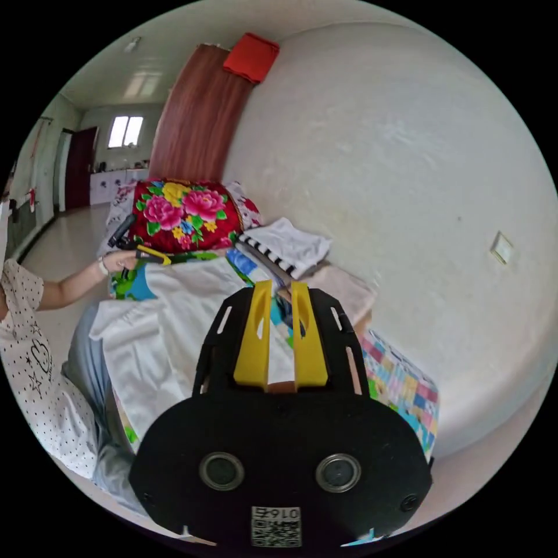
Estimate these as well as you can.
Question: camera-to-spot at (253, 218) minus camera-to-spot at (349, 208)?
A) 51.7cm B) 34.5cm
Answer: B

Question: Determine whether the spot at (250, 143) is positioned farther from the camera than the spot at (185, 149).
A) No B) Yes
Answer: B

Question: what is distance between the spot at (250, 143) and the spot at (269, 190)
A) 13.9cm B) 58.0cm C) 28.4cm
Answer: B

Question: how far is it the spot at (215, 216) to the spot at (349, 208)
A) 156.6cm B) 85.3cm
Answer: B

